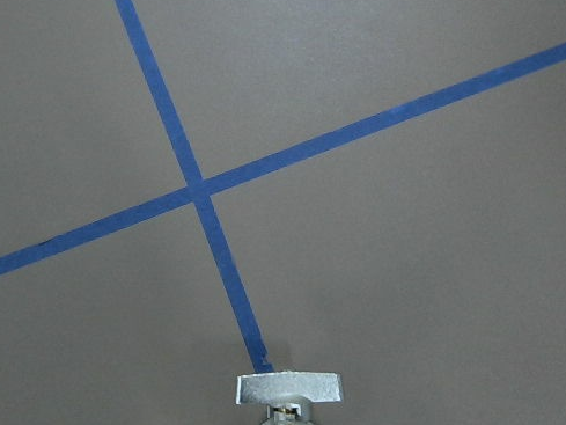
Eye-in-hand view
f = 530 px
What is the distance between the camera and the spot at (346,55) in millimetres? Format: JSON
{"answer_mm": 327}
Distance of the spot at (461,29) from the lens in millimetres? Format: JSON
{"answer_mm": 332}
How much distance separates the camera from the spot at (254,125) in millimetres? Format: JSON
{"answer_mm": 317}
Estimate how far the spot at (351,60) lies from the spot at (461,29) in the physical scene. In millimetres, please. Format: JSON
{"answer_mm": 70}
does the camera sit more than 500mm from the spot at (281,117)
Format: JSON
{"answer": false}
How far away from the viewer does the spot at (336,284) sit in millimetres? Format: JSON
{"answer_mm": 300}
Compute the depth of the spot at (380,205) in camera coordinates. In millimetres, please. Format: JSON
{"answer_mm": 309}
